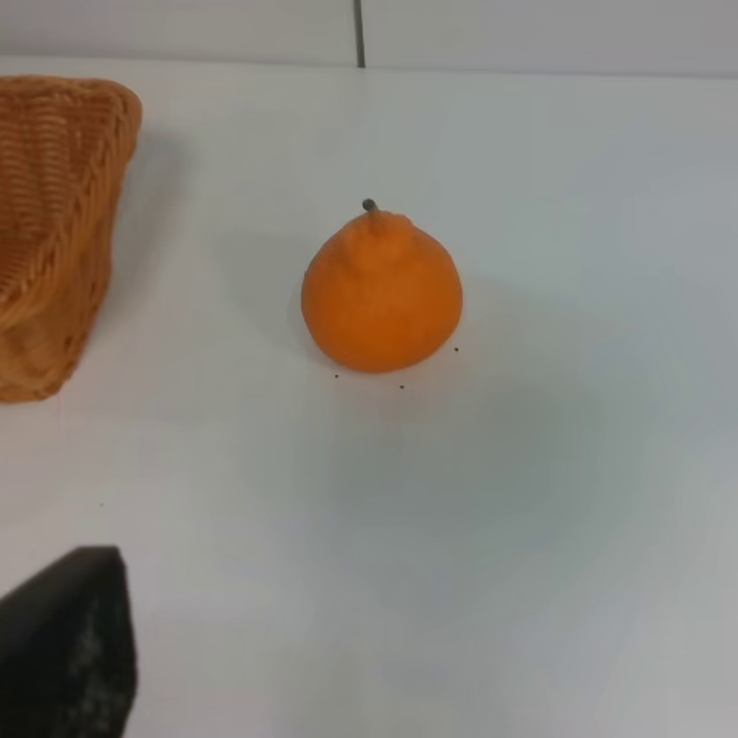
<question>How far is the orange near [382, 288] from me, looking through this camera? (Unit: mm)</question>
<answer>approx. 450mm</answer>
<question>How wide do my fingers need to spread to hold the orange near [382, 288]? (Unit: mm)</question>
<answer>approx. 79mm</answer>
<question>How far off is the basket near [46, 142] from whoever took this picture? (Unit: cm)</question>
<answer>approx. 52.1cm</answer>
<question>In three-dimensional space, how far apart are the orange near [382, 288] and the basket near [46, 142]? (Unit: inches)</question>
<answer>approx. 8.8in</answer>
